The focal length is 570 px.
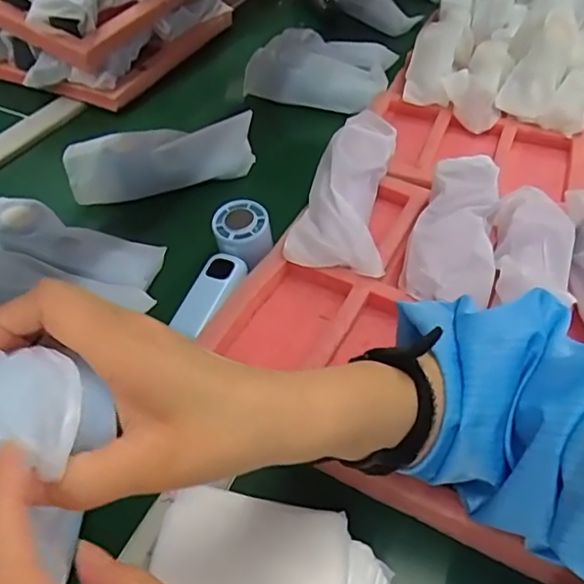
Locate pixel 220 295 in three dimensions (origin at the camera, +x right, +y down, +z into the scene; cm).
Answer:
(-6.3, 0.3, 50.8)

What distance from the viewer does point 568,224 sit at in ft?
1.728

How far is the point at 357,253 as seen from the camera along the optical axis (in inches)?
20.40

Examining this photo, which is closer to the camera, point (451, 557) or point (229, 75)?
point (451, 557)

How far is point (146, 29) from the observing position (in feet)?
2.611

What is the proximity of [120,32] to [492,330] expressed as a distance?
622 millimetres

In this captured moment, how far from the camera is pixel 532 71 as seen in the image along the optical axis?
74.6 cm

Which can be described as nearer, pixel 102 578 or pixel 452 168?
pixel 102 578

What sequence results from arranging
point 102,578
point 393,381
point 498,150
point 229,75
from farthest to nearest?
point 229,75
point 498,150
point 393,381
point 102,578

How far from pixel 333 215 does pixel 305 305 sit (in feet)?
0.296

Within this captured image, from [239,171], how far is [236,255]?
174 mm

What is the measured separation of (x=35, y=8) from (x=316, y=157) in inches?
15.68

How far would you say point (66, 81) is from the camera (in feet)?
2.431

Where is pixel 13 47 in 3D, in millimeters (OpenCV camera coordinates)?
(-364, -321, 751)

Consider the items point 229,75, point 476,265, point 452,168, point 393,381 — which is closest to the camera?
point 393,381

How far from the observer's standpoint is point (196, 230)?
0.716m

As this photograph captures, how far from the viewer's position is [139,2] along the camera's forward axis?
0.754 meters

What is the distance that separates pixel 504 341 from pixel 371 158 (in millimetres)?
284

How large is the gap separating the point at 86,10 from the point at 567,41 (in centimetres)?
59.5

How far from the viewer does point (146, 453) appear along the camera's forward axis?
22.8 centimetres

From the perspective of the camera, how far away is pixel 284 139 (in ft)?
2.718

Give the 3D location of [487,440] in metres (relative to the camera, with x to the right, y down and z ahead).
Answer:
(0.114, 0.087, 0.335)

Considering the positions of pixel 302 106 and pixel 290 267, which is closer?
pixel 290 267
